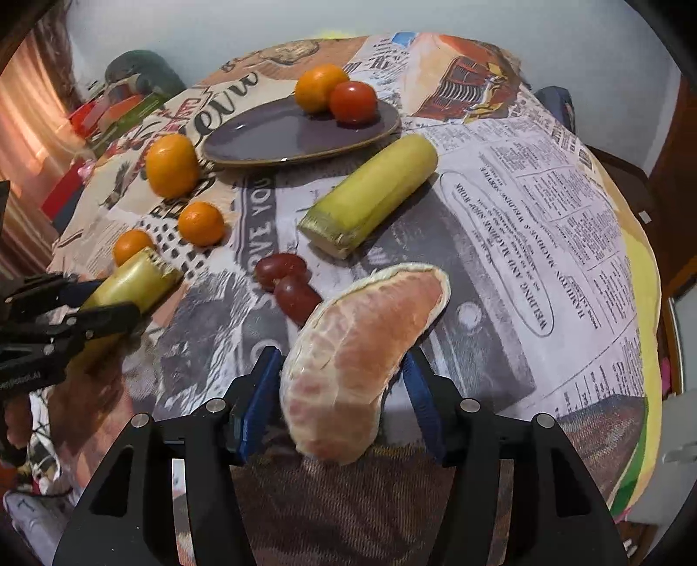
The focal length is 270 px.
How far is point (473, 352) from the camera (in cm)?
11.2
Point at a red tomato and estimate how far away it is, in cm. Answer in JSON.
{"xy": [352, 101], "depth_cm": 20.4}
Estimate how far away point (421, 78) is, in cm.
26.8
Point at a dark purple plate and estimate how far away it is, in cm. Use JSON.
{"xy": [274, 132], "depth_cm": 24.5}
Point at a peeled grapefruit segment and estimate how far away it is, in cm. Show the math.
Location: (342, 362)
Edge pixels: (304, 326), (394, 373)
Size in pixels = sqrt((394 - 304)^2 + (373 - 326)^2) = 102 px
Actual size: about 4.1 cm
Distance from the camera = focal length * actual size / size in pixels = 270 * 4.1 / 102 = 10.9 cm
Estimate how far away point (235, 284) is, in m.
0.146
